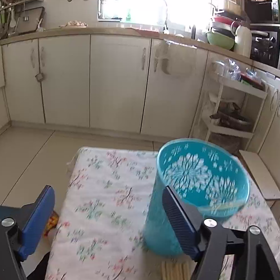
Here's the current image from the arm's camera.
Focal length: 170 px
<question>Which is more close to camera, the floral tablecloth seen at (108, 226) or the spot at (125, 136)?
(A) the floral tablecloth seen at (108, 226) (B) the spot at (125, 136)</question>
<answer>A</answer>
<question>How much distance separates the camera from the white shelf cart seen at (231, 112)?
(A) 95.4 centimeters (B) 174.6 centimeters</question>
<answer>A</answer>
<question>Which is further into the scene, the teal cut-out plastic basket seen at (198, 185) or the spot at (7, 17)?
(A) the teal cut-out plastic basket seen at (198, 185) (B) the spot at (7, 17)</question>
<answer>B</answer>
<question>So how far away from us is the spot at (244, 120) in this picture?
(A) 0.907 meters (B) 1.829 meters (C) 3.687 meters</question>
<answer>A</answer>
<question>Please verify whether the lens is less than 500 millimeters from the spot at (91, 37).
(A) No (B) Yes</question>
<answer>A</answer>
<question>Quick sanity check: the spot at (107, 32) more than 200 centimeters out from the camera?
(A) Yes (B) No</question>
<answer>B</answer>
